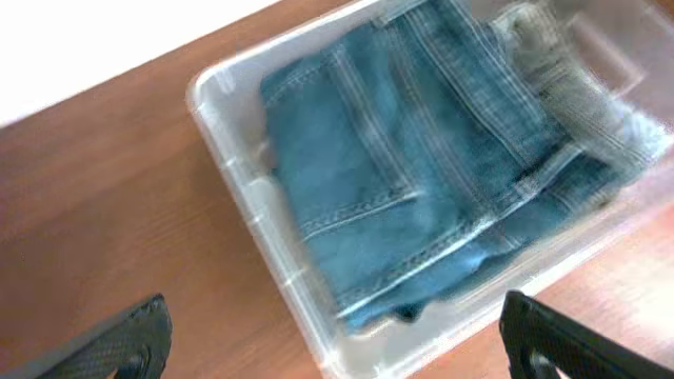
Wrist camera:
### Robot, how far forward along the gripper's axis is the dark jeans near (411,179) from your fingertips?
16.6 cm

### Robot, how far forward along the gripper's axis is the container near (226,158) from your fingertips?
17.9 cm

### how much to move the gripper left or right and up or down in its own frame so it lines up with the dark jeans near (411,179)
right 5.5 cm, then down 3.5 cm

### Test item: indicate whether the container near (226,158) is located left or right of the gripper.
left

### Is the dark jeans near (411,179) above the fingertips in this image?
yes

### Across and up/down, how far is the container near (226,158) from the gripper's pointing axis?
left 8.7 cm, then down 2.3 cm

